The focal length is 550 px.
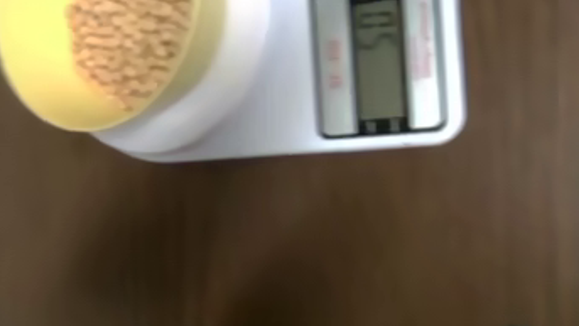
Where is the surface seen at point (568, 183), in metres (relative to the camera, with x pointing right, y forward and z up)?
(0.114, 0.236, -0.008)

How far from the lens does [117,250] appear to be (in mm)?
334

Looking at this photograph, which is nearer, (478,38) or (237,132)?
(478,38)

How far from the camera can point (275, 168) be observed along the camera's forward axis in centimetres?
28.8

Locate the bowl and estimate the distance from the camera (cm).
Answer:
[53, 54], 27.0 cm

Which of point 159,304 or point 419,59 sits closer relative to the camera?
point 419,59

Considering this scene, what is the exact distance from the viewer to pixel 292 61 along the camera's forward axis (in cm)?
25.8

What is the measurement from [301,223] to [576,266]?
122 millimetres

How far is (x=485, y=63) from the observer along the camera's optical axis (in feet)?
0.813

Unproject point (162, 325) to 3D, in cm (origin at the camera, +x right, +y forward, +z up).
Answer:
(-7.6, 32.1, -9.7)

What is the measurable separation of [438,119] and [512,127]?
3.3cm

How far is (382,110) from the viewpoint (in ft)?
0.810

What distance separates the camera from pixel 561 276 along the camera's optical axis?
0.779ft

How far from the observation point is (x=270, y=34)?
0.856ft

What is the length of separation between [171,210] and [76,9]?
0.400ft

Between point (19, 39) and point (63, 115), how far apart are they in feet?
0.165

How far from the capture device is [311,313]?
282 millimetres

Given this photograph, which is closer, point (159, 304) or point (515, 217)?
point (515, 217)
